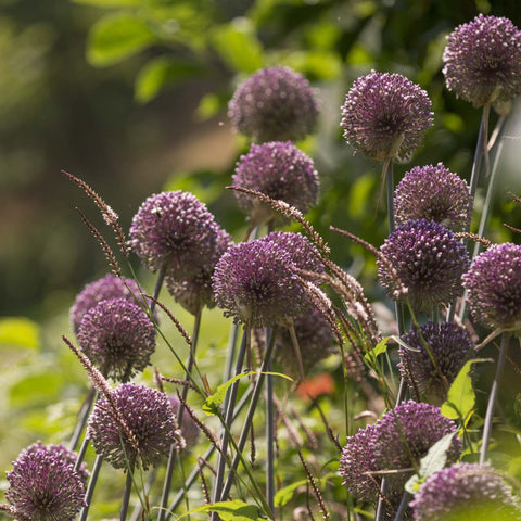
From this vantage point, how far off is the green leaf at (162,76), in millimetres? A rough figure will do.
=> around 1095 mm
